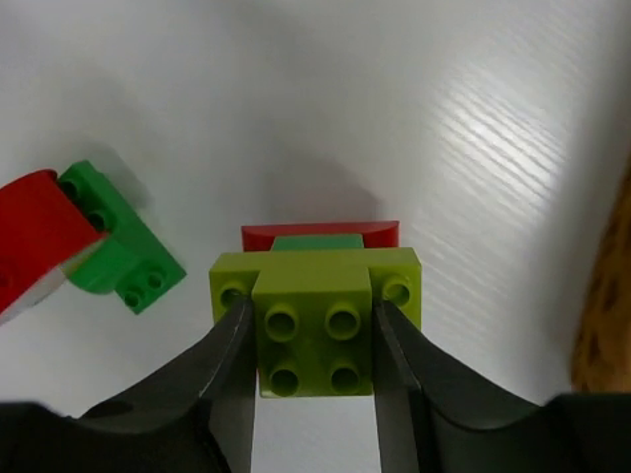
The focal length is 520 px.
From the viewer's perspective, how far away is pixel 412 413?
80 mm

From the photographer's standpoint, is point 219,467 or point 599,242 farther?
point 599,242

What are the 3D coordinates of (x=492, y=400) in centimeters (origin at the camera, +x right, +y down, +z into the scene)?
(2.6, 2.4, 7.6)

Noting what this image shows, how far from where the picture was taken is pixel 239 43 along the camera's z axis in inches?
8.58

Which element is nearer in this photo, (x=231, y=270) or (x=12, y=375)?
(x=231, y=270)

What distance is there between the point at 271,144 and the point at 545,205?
0.391ft

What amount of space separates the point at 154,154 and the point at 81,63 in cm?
5.1

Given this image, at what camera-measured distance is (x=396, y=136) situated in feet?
0.716

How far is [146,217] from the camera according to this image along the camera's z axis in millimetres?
247

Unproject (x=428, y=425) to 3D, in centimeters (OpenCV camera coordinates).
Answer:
(1.6, 2.6, 7.2)

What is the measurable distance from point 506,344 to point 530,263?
40 millimetres

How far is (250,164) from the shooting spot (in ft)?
0.760

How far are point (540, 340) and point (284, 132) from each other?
14.7cm

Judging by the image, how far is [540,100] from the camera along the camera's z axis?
206mm

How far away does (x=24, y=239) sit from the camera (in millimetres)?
176

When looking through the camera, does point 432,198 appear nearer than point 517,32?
No

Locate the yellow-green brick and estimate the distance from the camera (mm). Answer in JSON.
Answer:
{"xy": [315, 306], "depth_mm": 138}

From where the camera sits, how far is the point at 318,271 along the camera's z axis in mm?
151
